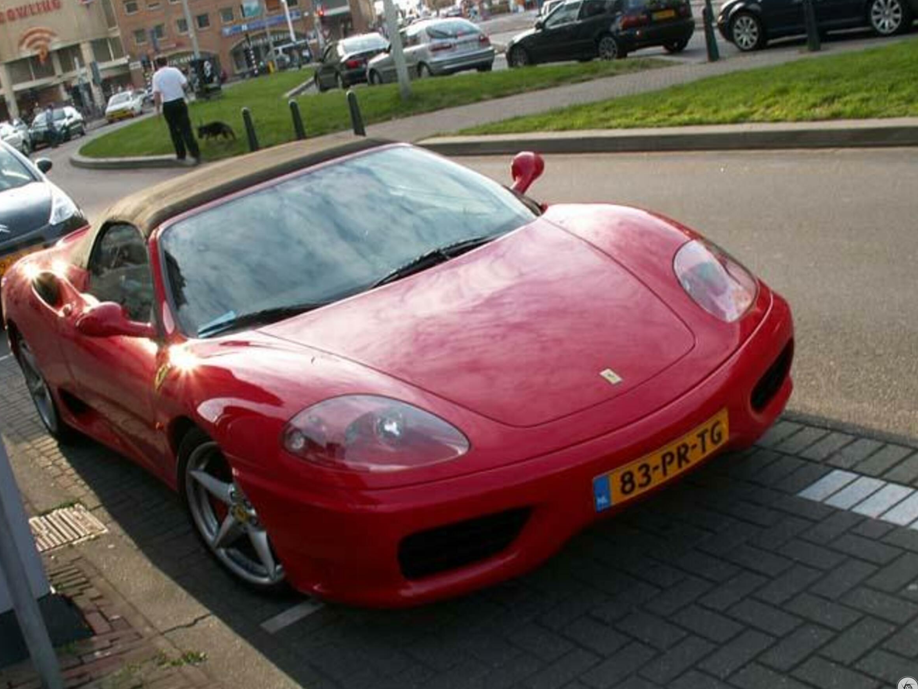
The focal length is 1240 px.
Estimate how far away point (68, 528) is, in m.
5.473
